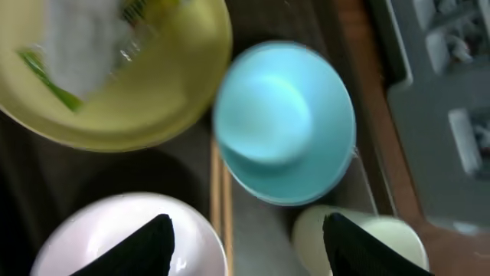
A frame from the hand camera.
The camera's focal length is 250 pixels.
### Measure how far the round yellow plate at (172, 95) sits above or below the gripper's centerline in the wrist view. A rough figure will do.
up by 1 centimeter

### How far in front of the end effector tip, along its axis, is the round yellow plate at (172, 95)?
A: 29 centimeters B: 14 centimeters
B: 14 centimeters

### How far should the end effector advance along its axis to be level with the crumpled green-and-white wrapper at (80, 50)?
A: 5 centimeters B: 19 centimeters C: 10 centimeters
C: 10 centimeters

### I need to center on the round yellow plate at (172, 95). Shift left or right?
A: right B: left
B: left

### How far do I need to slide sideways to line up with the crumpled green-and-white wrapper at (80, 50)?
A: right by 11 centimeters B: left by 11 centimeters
B: left by 11 centimeters

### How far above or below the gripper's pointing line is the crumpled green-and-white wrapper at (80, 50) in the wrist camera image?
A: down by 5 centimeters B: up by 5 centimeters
B: up by 5 centimeters

